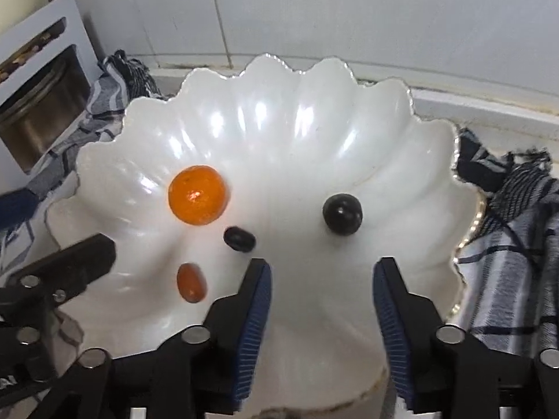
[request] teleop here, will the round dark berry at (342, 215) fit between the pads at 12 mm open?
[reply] No
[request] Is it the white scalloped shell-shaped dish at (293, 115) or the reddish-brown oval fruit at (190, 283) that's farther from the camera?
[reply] white scalloped shell-shaped dish
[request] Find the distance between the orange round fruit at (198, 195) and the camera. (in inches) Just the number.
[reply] 9.5
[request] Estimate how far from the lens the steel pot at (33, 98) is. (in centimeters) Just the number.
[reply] 29.2
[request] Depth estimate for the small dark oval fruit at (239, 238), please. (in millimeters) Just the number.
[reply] 241
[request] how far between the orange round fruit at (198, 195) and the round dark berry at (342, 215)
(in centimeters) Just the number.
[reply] 10.3
